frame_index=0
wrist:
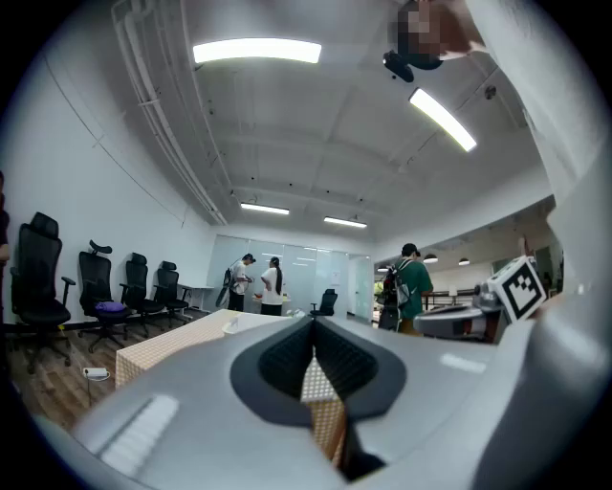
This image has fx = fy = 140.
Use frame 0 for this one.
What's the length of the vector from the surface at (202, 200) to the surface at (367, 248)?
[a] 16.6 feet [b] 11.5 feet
[a]

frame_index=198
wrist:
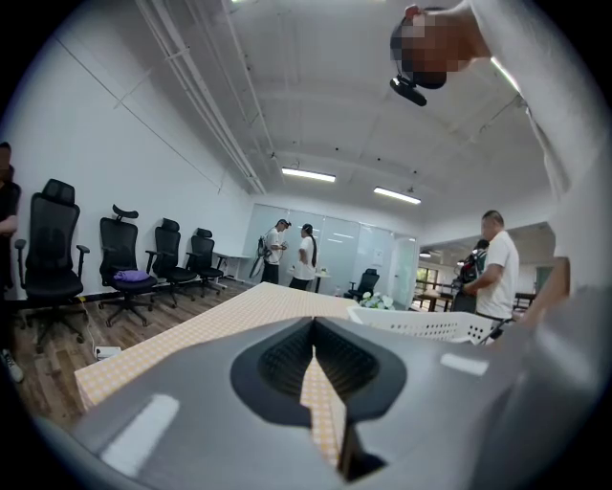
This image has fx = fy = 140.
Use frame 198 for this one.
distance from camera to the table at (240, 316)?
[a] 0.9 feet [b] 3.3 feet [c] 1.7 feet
[c]

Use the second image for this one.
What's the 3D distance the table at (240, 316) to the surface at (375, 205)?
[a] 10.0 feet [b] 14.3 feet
[b]

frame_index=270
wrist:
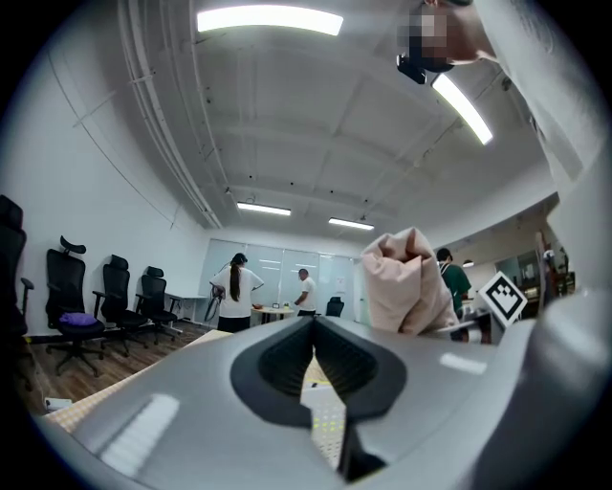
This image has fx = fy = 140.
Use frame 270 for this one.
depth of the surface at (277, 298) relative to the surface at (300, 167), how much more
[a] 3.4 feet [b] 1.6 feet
[b]

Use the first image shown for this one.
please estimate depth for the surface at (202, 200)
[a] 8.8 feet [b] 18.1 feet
[a]

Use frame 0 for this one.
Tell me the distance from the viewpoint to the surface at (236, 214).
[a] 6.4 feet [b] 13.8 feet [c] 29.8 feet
[b]

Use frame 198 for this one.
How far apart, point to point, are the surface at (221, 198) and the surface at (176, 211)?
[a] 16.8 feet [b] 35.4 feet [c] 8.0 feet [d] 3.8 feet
[d]

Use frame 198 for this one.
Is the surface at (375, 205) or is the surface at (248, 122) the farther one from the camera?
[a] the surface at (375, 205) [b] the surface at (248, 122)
[a]

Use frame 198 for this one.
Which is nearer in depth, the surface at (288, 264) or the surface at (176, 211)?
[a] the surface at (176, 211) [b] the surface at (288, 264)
[a]

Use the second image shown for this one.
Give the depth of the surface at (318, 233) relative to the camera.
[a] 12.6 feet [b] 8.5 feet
[a]

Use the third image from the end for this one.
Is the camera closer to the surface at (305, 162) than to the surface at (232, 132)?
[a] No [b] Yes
[a]

